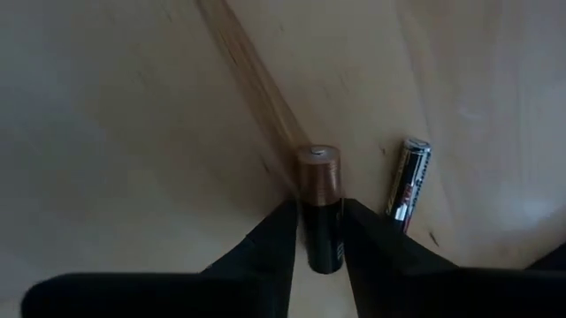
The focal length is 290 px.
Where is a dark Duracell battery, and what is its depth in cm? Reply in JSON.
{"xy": [319, 157], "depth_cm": 8.7}
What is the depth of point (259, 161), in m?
0.088
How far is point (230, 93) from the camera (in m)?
0.077
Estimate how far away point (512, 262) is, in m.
0.155
